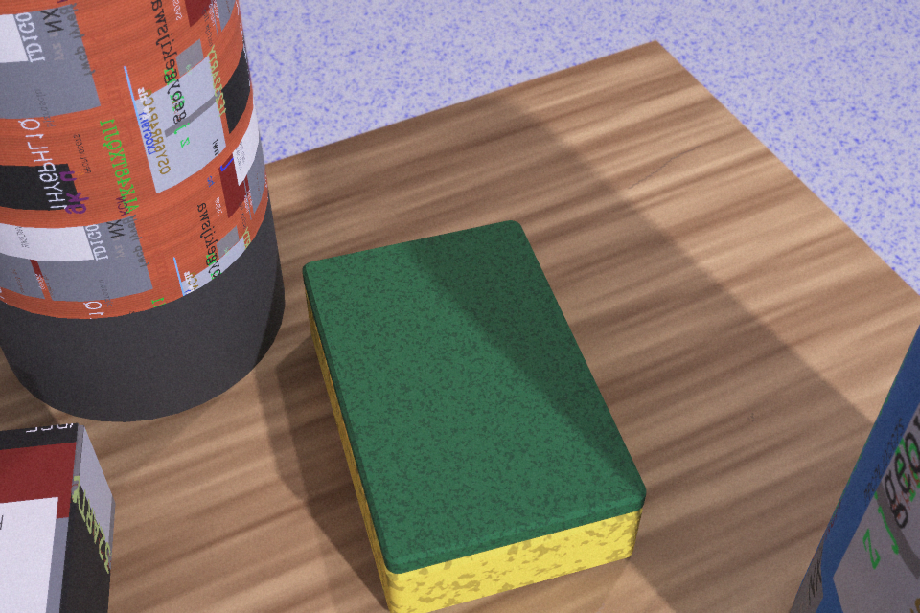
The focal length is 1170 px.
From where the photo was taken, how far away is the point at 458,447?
0.848 feet

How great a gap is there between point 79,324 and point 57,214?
3.5 centimetres

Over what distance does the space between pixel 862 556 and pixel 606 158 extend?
0.608 ft

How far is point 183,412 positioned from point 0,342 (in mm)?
49

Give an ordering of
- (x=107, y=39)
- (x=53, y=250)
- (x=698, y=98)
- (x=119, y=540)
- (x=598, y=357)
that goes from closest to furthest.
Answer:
(x=107, y=39)
(x=53, y=250)
(x=119, y=540)
(x=598, y=357)
(x=698, y=98)

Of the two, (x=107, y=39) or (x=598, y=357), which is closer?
(x=107, y=39)

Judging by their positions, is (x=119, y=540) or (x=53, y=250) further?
(x=119, y=540)

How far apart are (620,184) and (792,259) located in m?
0.056

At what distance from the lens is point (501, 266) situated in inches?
11.61

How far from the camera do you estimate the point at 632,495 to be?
25.0cm

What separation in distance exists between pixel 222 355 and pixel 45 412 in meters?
0.049

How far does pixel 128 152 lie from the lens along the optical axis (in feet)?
0.773

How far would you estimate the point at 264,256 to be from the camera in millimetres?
294

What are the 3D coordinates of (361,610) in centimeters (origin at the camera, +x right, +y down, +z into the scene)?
(-2.2, 6.8, 26.2)

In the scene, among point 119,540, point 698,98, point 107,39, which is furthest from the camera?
point 698,98

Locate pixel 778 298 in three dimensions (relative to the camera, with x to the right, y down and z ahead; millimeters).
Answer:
(88, -2, 325)

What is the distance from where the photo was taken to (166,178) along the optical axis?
24.6 cm

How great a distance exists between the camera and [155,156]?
240mm

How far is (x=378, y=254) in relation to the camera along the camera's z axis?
0.298 m

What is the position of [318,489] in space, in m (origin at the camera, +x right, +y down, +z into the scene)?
(-0.034, 0.044, 0.283)

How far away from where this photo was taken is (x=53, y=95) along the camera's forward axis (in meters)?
0.220

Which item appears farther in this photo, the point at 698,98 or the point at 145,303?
the point at 698,98

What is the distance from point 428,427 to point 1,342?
11.4 centimetres
